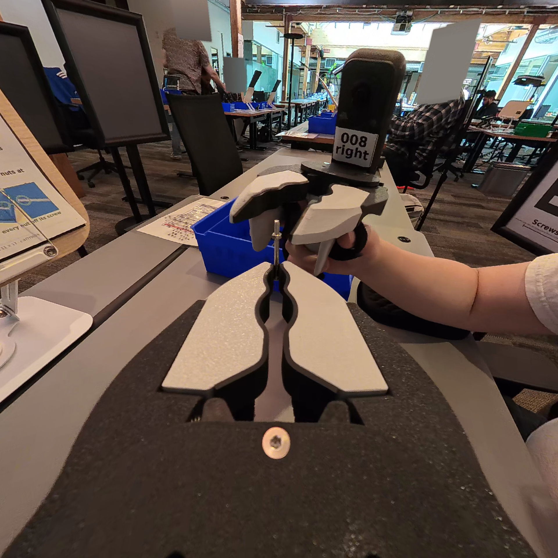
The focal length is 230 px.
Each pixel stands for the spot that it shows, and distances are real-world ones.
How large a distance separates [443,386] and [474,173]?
5.585 meters

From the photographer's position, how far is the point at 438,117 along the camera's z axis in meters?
1.762

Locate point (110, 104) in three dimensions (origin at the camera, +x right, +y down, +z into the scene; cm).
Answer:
(-49.0, -50.9, 68.2)

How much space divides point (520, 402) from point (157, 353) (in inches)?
63.13

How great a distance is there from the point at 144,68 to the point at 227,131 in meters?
0.671

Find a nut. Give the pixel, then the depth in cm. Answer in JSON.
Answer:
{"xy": [276, 236], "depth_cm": 13.8}

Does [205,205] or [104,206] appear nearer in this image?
[205,205]

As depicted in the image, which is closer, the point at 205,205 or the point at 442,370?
the point at 442,370

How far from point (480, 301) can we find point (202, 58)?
12.555ft

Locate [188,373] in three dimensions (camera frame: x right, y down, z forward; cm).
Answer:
(-2.6, 2.7, 6.7)

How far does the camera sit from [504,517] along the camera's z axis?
43mm

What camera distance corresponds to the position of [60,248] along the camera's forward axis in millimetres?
288

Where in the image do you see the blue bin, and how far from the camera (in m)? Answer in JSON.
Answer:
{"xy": [229, 241], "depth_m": 0.402}

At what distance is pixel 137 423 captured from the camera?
5.6cm

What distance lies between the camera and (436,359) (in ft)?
1.148

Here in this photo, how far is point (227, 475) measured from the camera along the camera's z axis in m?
0.045

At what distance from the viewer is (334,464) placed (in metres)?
0.047

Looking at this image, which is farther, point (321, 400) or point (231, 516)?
point (321, 400)

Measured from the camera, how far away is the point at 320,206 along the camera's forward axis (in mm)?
136
